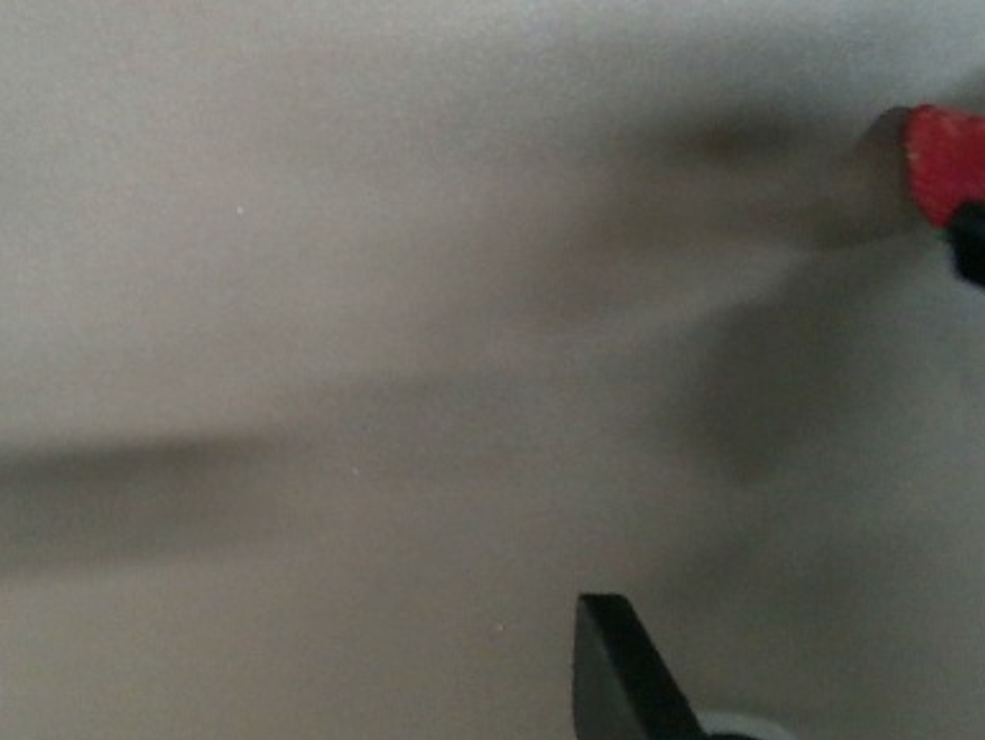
<question>Quick one: lateral offset from the jaws to the red strawberry at 965,159? No need to be exact. Answer in a sentence.</question>
<answer>Centering the tool tip on the red strawberry at 965,159 calls for a sideways translation of 16 centimeters to the right.</answer>
<question>I'd like the distance from the camera to the red strawberry at 965,159. No need to be exact. Answer in a sentence.</question>
<answer>From the lens, the red strawberry at 965,159 is about 23 centimeters away.</answer>
<question>wrist view, how much up or down to line the jaws with the red strawberry at 965,159? No need to be exact. Answer in a sentence.</question>
<answer>In the wrist view, the vertical jog that puts the tool tip in line with the red strawberry at 965,159 is 8 centimeters up.</answer>
